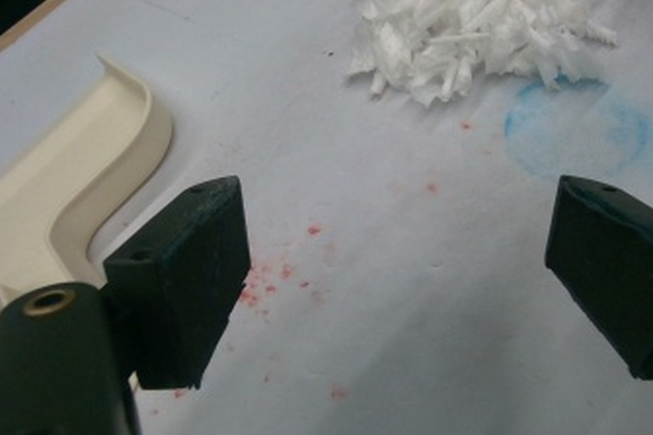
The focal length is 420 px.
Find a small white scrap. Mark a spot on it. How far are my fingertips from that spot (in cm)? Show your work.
Where the fingertips would meet: pixel (395, 212), depth ≈ 10.8 cm
Small white scrap: pixel (429, 38), depth ≈ 18.4 cm
Forward = object depth − fingertip depth = 18.4 − 10.8 = 7.6 cm
Right of the fingertips ≈ 1.9 cm
Down from the fingertips ≈ -7.9 cm
Total distance = √(forward² + right² + down²) = √(7.6² + 1.9² + (-7.9)²) = 11.1 cm
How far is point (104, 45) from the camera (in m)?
0.28
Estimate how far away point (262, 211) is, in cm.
16.8
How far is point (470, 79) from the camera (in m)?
0.17
